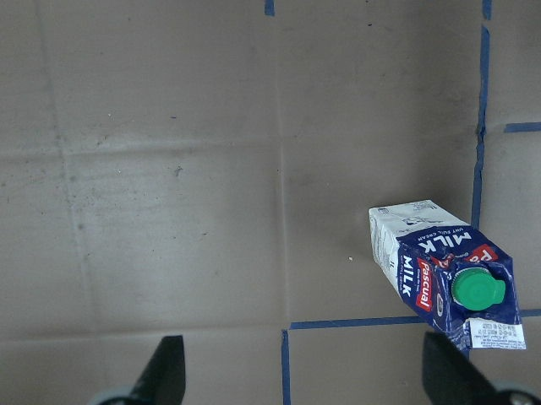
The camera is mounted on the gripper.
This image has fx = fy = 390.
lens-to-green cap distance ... 29.1cm
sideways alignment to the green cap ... 13.8cm right
